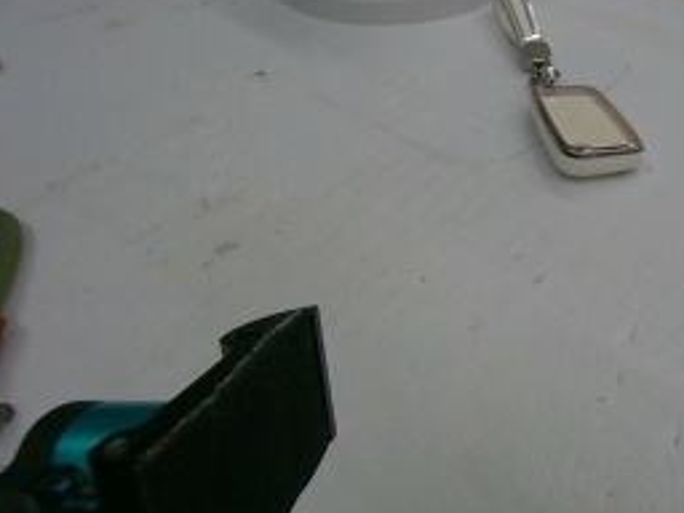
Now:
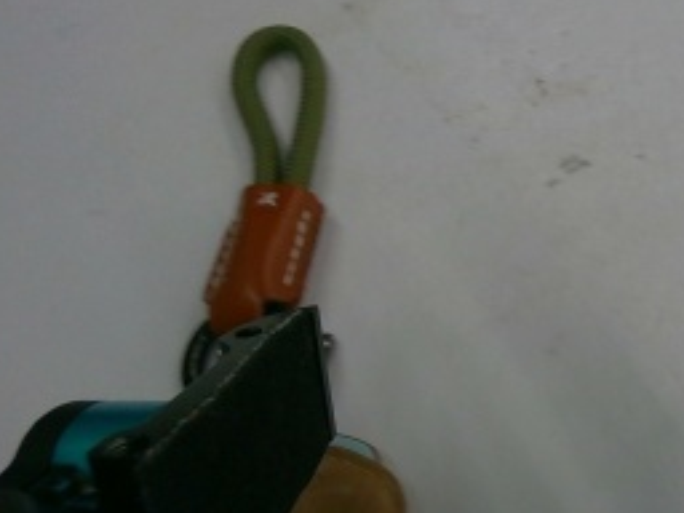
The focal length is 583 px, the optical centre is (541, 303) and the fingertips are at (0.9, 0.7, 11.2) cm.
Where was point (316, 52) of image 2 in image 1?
[14, 220]
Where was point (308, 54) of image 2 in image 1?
[4, 223]
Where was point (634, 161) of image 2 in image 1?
[273, 235]
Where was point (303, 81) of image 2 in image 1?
out of view
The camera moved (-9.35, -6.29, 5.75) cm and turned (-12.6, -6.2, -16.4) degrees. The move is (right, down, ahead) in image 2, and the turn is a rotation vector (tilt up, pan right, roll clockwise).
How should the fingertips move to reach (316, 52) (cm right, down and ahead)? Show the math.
In image 1: (14, 220)
Lens distortion: small
Corrected for the turn = (14, 220) rotated by (12.6, 6.2, 16.4) degrees = (142, -43)
Disparity in x = 142 - 316 = -174 px
Pixels from centre = 142 - 541 = -399 px
Depth = (focal length * move right - pixels from centre * move ahead) / disparity = (583 * (-9.35) - (-399) * 5.75) / (-174) = (-5451.05 - (-2294.25)) / (-174) = -3156.8 / (-174) = 18.1 cm
Right of the camera = (x - centre x) * depth / focal length = (316 - 541) * 18.1 / 583 = -7.0 cm
Down from the camera = (y - centre y) * depth / focal length = (52 - 303) * 18.1 / 583 = -7.8 cm
From the fingertips = (right, down, depth) - fingertips = (-7.0, -7.8, 18.1) - (0.9, 0.7, 11.2) = (-7.9, -8.5, 6.9) cm
Between the fingers? no
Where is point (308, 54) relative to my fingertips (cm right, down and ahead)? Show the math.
In image 1: (4, 223)
Lens distortion: small
Corrected for the turn = (4, 223) rotated by (12.6, 6.2, 16.4) degrees = (133, -42)
Disparity in x = 133 - 308 = -175 px
Pixels from centre = 133 - 541 = -408 px
Depth = (focal length * move right - pixels from centre * move ahead) / disparity = (583 * (-9.35) - (-408) * 5.75) / (-175) = (-5451.05 - (-2346)) / (-175) = -3105.05 / (-175) = 17.7 cm
Right of the camera = (x - centre x) * depth / focal length = (308 - 541) * 17.7 / 583 = -7.1 cm
Down from the camera = (y - centre y) * depth / focal length = (54 - 303) * 17.7 / 583 = -7.6 cm
From the fingertips = (right, down, depth) - fingertips = (-7.1, -7.6, 17.7) - (0.9, 0.7, 11.2) = (-8.0, -8.3, 6.5) cm
Between the fingers? no
